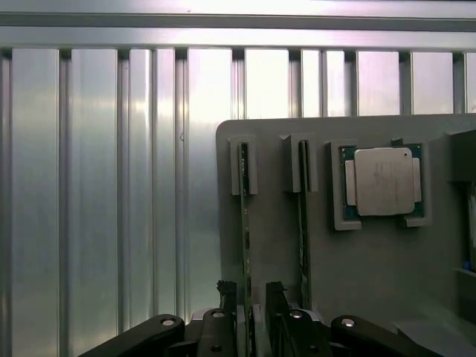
How wide should I open the fingers to get around the square silver processor? Use mm. No need to be exact. Format: JSON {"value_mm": 37}
Based on this photo, what's the distance between the table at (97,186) and the ram at (245,222)? Use mm. No need to be exact. Format: JSON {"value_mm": 103}
Give me the direct distance from the grey holder plate at (372,282) to the square silver processor at (383,181). Use mm. No need to be exact. Format: JSON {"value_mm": 69}
From where this photo was taken, how far away is the grey holder plate? Use mm. No need to be exact. Format: JSON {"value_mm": 196}
